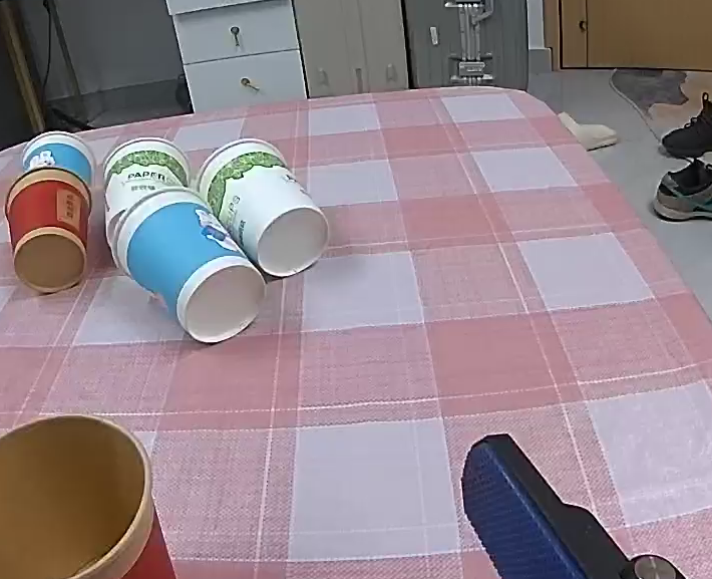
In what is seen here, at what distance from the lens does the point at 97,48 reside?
1.982m

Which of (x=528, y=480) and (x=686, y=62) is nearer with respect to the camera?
(x=528, y=480)

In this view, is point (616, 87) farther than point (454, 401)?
Yes

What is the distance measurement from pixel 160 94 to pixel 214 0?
2.238 feet

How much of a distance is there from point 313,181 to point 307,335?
7.81 inches

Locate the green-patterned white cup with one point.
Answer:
[144, 182]

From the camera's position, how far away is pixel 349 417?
29.9 centimetres

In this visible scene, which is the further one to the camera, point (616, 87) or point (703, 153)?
point (616, 87)

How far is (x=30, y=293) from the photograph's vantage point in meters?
0.414

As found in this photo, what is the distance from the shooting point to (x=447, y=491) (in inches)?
10.23

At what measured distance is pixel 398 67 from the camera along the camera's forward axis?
1657mm

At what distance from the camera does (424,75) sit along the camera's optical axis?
165.7 centimetres

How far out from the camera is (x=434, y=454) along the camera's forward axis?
0.909 ft

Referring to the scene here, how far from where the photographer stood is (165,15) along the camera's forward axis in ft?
6.358

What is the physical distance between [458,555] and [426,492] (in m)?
0.035

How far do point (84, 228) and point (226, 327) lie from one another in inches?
6.07

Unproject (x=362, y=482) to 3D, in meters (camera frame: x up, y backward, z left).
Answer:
(-0.086, -0.268, -0.005)

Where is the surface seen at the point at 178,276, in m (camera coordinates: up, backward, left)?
(0.007, -0.327, 0.097)
